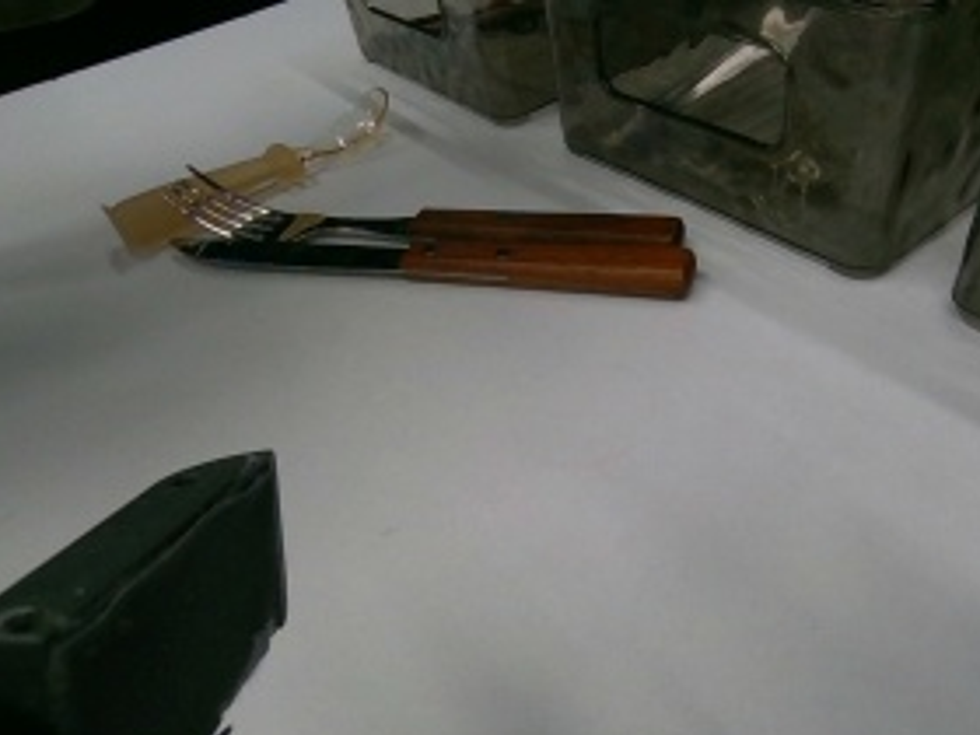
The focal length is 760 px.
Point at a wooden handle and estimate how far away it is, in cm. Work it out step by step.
Location: (600, 271)
Edge pixels: (400, 268), (691, 273)
Apparent size = √((691 − 400)² + (273 − 268)²) = 291 px
Physical size ≈ 9.8 cm
Distance = focal length × physical size / apparent size = 760 × 9.8 / 291 = 25.6 cm
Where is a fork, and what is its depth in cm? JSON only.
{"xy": [215, 204], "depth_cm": 30.5}
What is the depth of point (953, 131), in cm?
21.2
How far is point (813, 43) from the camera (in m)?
0.20
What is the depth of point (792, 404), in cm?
19.7
